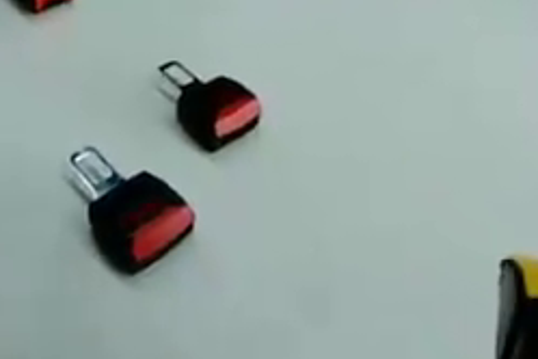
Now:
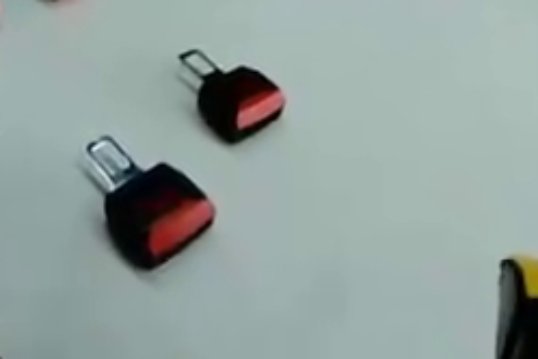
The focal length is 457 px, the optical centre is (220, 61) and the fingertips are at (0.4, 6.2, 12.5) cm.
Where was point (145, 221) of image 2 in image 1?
[128, 227]
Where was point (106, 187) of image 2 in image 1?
[90, 195]
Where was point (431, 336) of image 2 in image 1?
[416, 338]
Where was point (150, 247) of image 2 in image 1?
[133, 253]
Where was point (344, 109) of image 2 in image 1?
[322, 115]
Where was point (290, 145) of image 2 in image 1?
[270, 152]
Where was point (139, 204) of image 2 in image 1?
[122, 212]
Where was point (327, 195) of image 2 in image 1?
[306, 200]
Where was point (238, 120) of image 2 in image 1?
[217, 128]
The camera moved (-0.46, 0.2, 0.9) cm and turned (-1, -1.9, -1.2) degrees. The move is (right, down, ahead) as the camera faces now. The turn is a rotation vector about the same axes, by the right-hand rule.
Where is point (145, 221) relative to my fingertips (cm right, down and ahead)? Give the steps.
In image 1: (128, 227)
Lens distortion: too large to triangulate
Depth by eye: about 22.9 cm
Right of the camera: about -4.0 cm
Down from the camera: about 8.4 cm
Offset = (right, down, depth) - fingertips = (-4.0, 8.4, 22.9) - (0.4, 6.2, 12.5) = (-4.4, 2.2, 10.4) cm
Between the fingers? no
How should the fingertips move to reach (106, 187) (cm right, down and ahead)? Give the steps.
In image 1: (90, 195)
Lens distortion: too large to triangulate
Depth by eye: about 26.7 cm
Right of the camera: about -7.0 cm
Down from the camera: about 7.7 cm
Offset = (right, down, depth) - fingertips = (-7.0, 7.7, 26.7) - (0.4, 6.2, 12.5) = (-7.4, 1.5, 14.2) cm
Between the fingers? no
